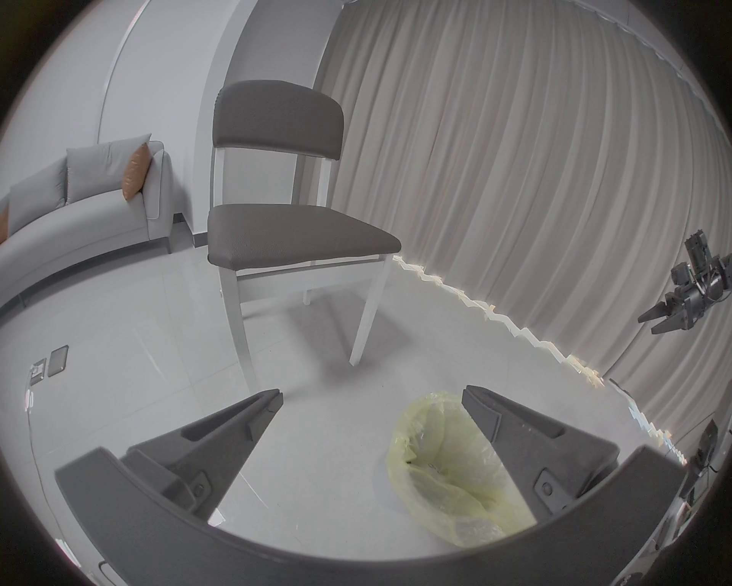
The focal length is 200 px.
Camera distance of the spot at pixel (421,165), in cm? 129.2 centimeters.
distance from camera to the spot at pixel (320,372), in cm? 60.7 centimeters.
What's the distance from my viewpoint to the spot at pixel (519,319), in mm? 1129 millimeters.
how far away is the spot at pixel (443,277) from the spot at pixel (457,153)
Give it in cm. 91.1 centimeters.
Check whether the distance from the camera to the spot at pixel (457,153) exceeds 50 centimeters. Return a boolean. True
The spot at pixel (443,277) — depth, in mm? 1422 millimeters.
